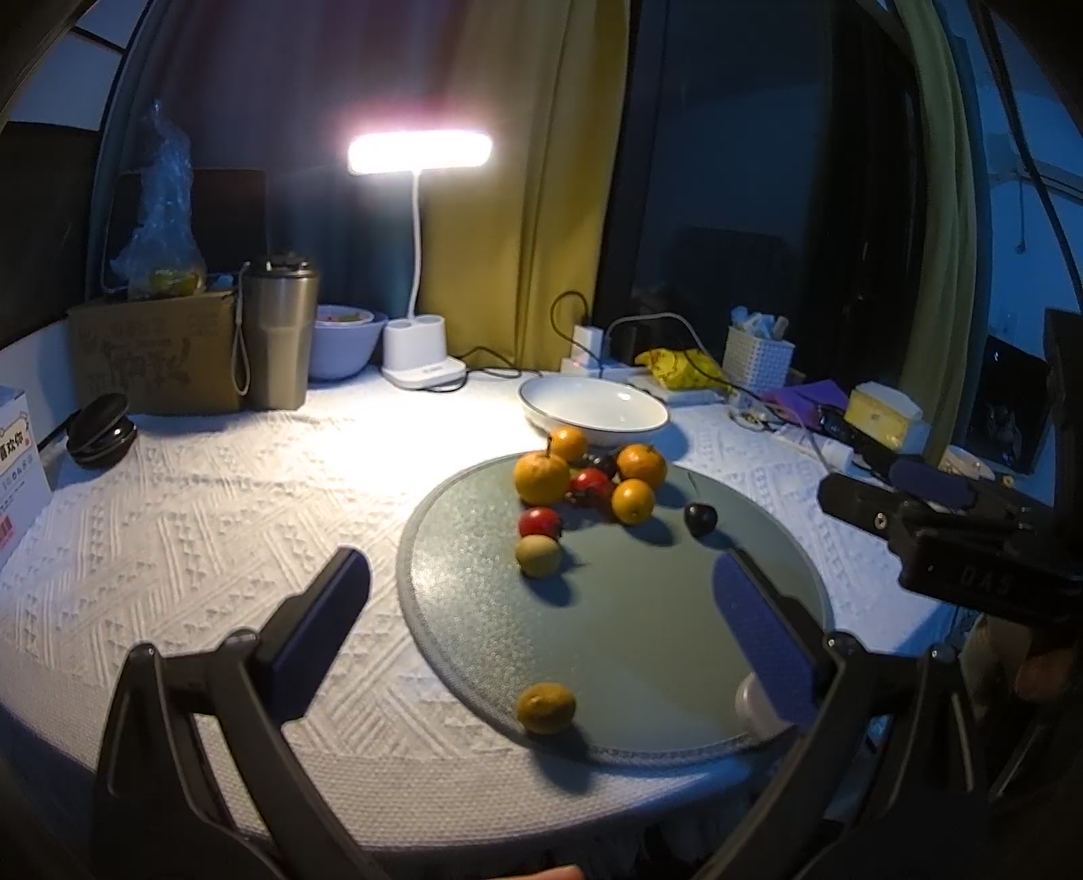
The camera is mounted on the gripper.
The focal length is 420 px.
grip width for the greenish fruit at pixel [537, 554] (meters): 0.028
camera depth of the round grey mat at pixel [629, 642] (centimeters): 20.4
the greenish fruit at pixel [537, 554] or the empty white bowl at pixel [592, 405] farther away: empty white bowl
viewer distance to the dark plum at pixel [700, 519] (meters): 0.293
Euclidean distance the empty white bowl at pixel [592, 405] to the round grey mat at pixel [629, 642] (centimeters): 35.6
